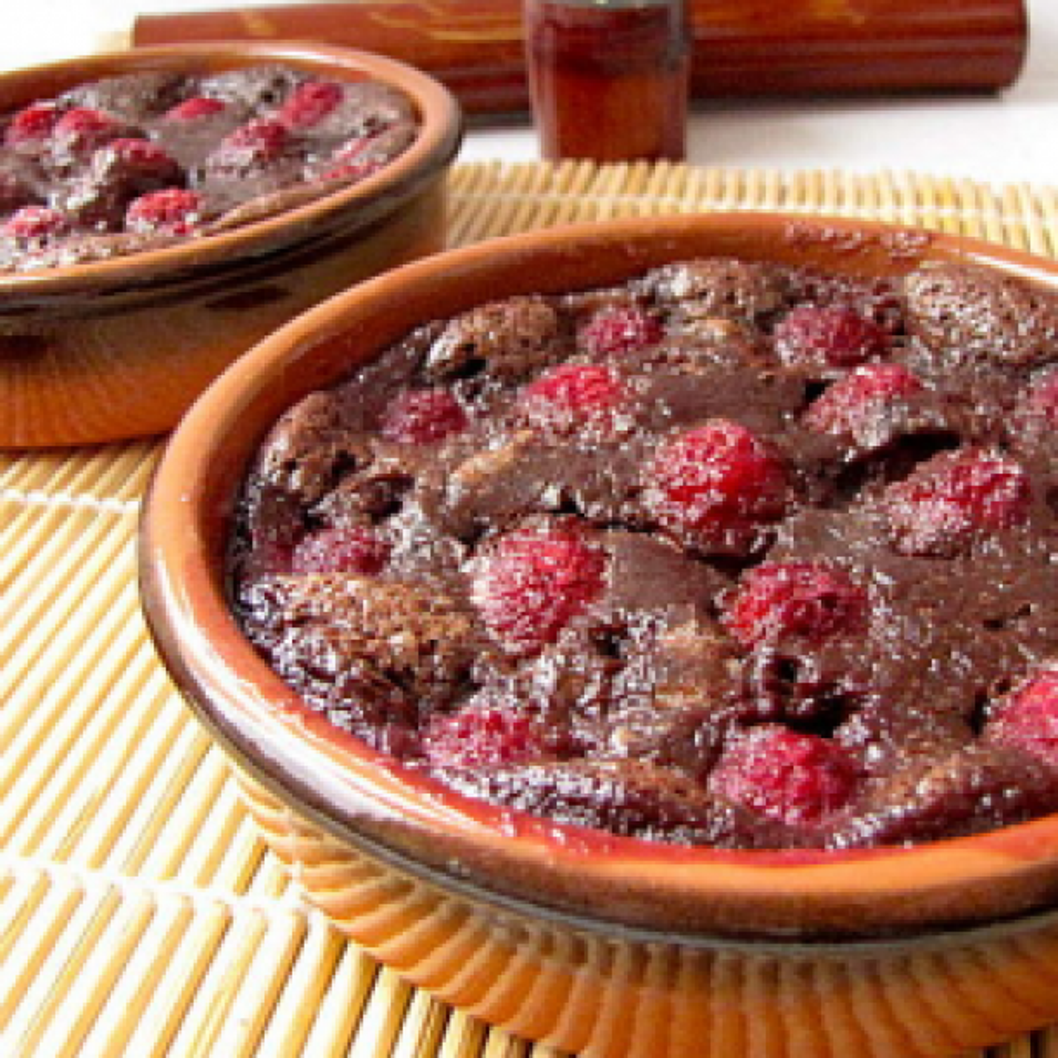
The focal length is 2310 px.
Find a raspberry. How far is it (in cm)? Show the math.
Pixel: (785, 775)
Edge pixels: (716, 764), (856, 783)
Span in pixels = √((856 − 716)² + (783 − 764)²) = 141 px
Actual span ≈ 1.8 cm
Distance = focal length × actual span ÷ span in pixels = 2310 × 1.8 ÷ 141 = 29.5 cm
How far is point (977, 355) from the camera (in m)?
0.382
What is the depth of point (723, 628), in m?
0.324
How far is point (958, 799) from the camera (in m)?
0.286
